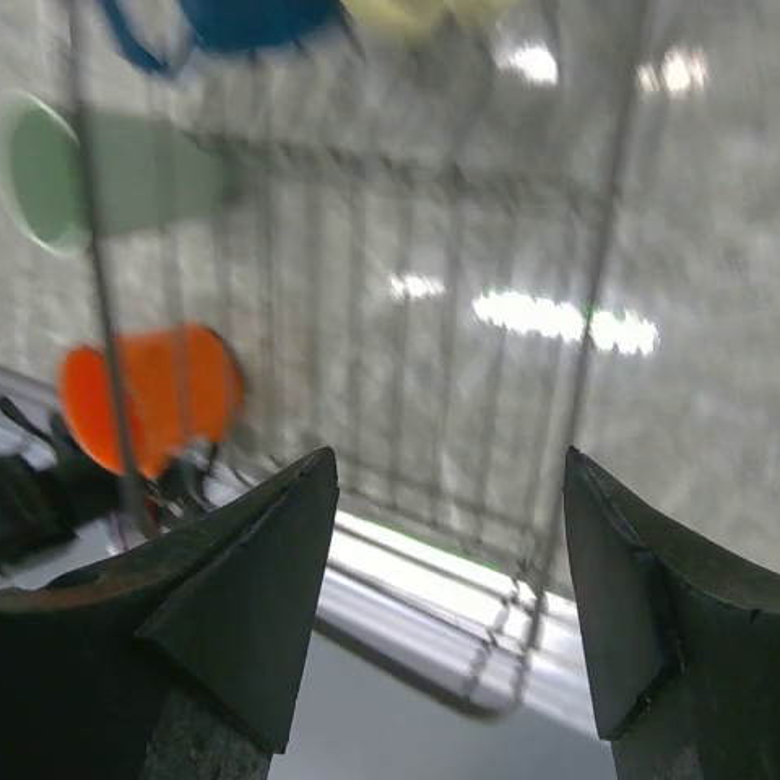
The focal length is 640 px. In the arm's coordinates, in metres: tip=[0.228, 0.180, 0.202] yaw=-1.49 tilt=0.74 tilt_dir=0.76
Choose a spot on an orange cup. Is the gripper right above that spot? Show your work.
Orange cup: pixel (158, 407)
Where the gripper would land: (659, 316)
Offset right in the image ≈ -0.290 m
Offset up in the image ≈ -0.076 m
Image right, in the arm's axes = (cos(yaw), sin(yaw)) = (cos(-1.49), sin(-1.49)) = (0.081, -0.997)
Image up, in the arm's axes = (-sin(yaw), cos(yaw)) = (0.997, 0.081)
Move = offset right × image right + offset up × image up = -0.290 × (0.081, -0.997) + (-0.076) × (0.997, 0.081) = (-0.099, 0.283) m
New position = tip + move = (0.228, 0.180) + (-0.099, 0.283) = (0.129, 0.463) m
Distance to move = √((-0.099)² + 0.283²) = 0.300 m
Lined up (within 0.02 m)? 0.300 ≥ 0.02, so no
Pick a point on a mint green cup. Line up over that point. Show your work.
Mint green cup: pixel (158, 179)
Where the gripper would land: (659, 316)
Offset right in the image ≈ -0.271 m
Offset up in the image ≈ 0.062 m
Image right, in the arm's axes = (cos(yaw), sin(yaw)) = (cos(-1.49), sin(-1.49)) = (0.081, -0.997)
Image up, in the arm's axes = (-sin(yaw), cos(yaw)) = (0.997, 0.081)
Move = offset right × image right + offset up × image up = -0.271 × (0.081, -0.997) + 0.062 × (0.997, 0.081) = (0.040, 0.275) m
New position = tip + move = (0.228, 0.180) + (0.040, 0.275) = (0.268, 0.455) m
Distance to move = √(0.040² + 0.275²) = 0.278 m
Lined up before the move (within 0.02 m)? 0.278 ≥ 0.02, so no
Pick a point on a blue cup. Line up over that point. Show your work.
Blue cup: pixel (226, 28)
Where the gripper would land: (659, 316)
Offset right in the image ≈ -0.155 m
Offset up in the image ≈ 0.121 m
Image right, in the arm's axes = (cos(yaw), sin(yaw)) = (cos(-1.49), sin(-1.49)) = (0.081, -0.997)
Image up, in the arm's axes = (-sin(yaw), cos(yaw)) = (0.997, 0.081)
Move = offset right × image right + offset up × image up = -0.155 × (0.081, -0.997) + 0.121 × (0.997, 0.081) = (0.108, 0.164) m
New position = tip + move = (0.228, 0.180) + (0.108, 0.164) = (0.336, 0.344) m
Distance to move = √(0.108² + 0.164²) = 0.196 m
Lined up before the move (within 0.02 m)? 0.196 ≥ 0.02, so no
